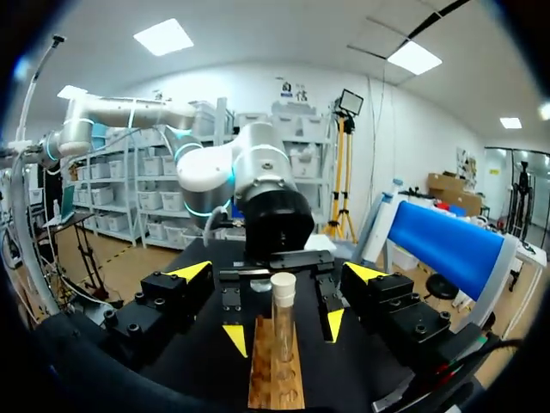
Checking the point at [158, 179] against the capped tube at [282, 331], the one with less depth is the capped tube at [282, 331].
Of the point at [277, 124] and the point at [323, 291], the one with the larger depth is the point at [277, 124].
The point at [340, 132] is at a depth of 5.2 ft.
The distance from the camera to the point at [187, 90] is 6.8 ft.
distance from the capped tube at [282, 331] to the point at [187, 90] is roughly 9.6 ft
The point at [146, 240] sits 6.3 ft from the camera.
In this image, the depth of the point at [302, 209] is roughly 0.5 ft.
